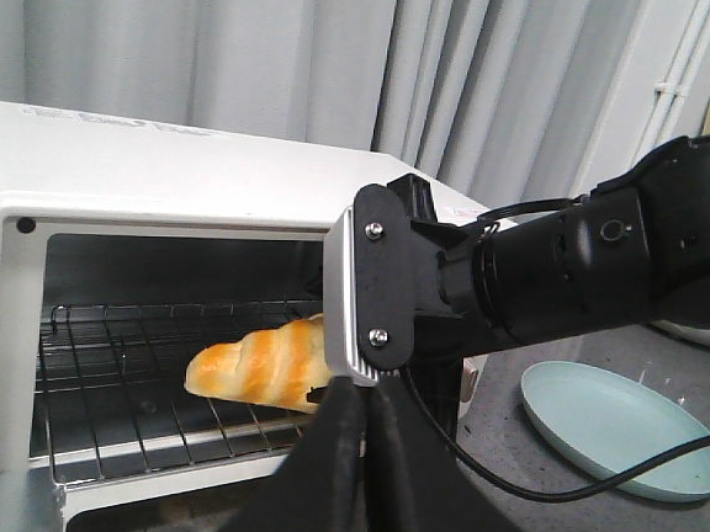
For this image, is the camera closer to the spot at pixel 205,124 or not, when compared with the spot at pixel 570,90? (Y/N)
Y
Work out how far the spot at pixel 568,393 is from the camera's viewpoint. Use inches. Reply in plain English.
The distance from the camera to the spot at pixel 568,393 is 25.5 inches.
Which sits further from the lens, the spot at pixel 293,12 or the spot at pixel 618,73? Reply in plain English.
Looking at the spot at pixel 618,73 and the spot at pixel 293,12, the one further back is the spot at pixel 618,73.
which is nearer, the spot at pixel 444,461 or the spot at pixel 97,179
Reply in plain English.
Looking at the spot at pixel 444,461 and the spot at pixel 97,179, the camera sits closer to the spot at pixel 444,461.
